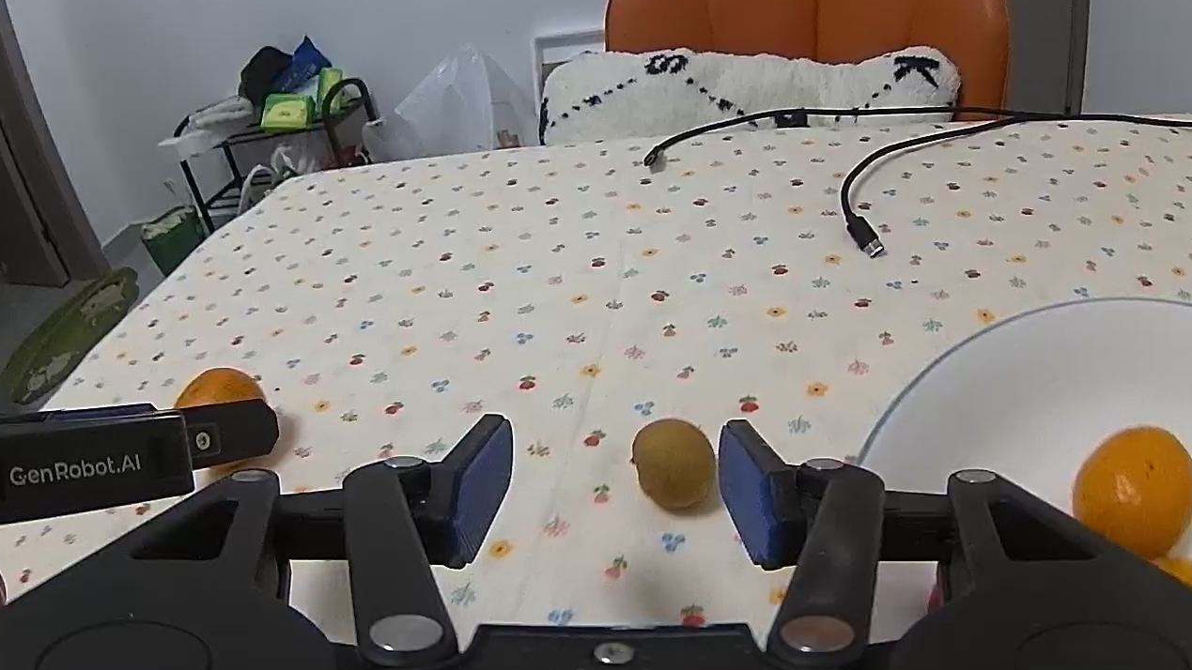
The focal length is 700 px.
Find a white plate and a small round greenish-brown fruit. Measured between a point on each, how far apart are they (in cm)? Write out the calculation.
White plate: at (1040, 388), depth ~ 18.8 cm
Small round greenish-brown fruit: at (674, 455), depth ~ 20.4 cm
Offset in the image plane ~ 11.6 cm
Depth offset = 20.4 - 18.8 = 1.6 cm
Distance = sqrt(offset in the image plane**2 + depth offset**2) = sqrt(11.6**2 + 1.6**2) = 11.7 cm
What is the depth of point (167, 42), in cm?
184.0
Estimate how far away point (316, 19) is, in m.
1.739
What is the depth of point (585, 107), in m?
0.772
